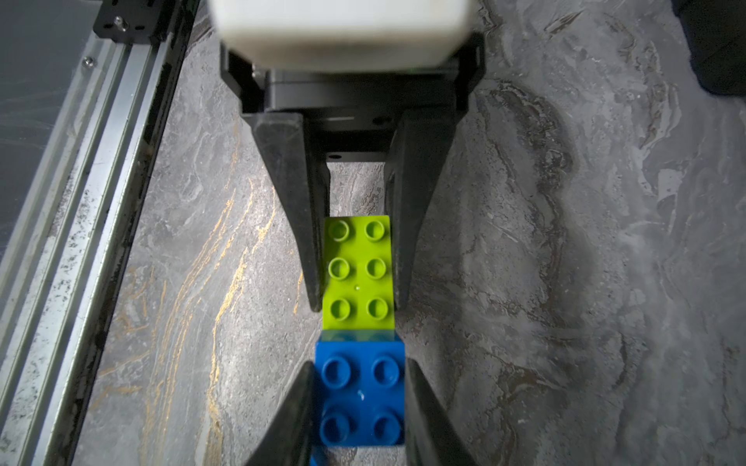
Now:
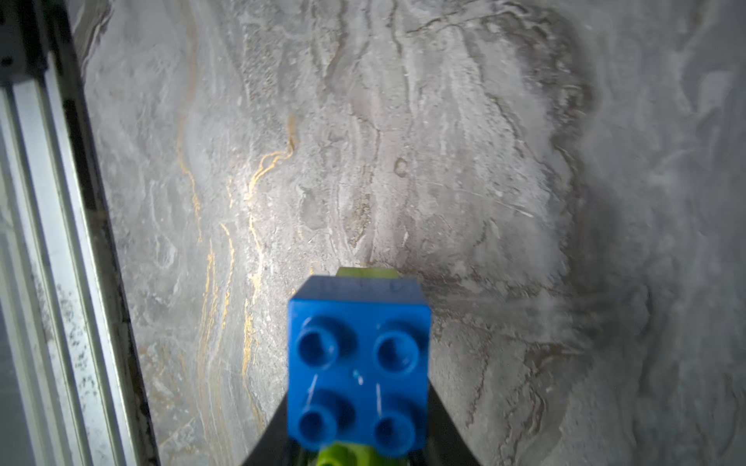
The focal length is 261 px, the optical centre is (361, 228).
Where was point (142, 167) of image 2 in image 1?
[203, 121]
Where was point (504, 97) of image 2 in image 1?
[502, 145]
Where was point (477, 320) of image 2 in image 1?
[456, 325]
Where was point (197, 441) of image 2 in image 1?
[140, 382]
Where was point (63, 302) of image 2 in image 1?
[83, 205]
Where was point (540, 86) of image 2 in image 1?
[531, 145]
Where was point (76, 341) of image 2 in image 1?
[74, 243]
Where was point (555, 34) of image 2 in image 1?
[545, 114]
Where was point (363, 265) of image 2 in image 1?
hidden
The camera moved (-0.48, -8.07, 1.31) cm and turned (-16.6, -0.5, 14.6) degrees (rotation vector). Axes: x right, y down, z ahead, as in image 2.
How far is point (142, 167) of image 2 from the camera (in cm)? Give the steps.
Match in image 1: (203, 121)
Lens distortion: small, but non-square pixels can throw off triangulation
Estimated depth ≈ 21.6 cm
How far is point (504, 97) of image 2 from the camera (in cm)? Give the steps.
Match in image 1: (502, 145)
Lens distortion: small, but non-square pixels can throw off triangulation
Estimated depth ≈ 20.2 cm
